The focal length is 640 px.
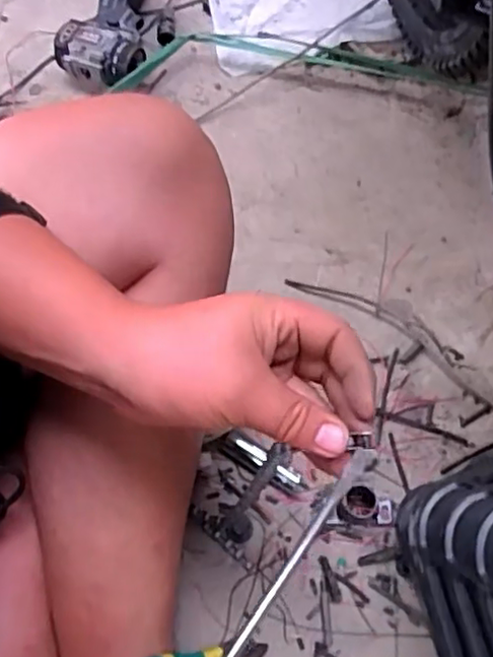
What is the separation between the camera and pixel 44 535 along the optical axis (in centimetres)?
44.8

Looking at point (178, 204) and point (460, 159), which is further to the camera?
point (460, 159)

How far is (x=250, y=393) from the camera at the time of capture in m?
0.301

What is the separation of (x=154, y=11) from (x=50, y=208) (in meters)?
0.499

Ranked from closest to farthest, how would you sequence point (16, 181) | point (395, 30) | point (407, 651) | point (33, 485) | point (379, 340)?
point (16, 181) → point (33, 485) → point (407, 651) → point (379, 340) → point (395, 30)

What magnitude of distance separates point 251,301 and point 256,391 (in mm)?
48

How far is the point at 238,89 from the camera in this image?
0.732m

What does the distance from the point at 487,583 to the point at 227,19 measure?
0.664 m

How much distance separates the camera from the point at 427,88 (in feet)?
2.394

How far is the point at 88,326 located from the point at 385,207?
17.93 inches

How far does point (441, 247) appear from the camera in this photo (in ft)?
2.203

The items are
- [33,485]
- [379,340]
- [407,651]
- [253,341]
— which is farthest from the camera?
[379,340]

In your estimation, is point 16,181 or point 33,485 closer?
point 16,181

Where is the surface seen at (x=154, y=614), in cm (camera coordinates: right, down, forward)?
(-6.6, 20.1, 46.8)

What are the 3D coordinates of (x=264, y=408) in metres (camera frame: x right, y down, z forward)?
(0.008, 0.036, 0.304)

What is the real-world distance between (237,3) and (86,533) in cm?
63.3

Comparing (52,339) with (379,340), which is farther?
(379,340)

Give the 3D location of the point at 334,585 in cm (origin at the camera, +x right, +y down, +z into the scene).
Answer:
(7.4, 21.8, 57.4)

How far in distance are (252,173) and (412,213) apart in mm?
180

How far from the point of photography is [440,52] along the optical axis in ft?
2.047

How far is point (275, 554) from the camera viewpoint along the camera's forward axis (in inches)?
23.26

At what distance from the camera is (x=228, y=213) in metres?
0.429

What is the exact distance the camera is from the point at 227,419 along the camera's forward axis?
0.306 m
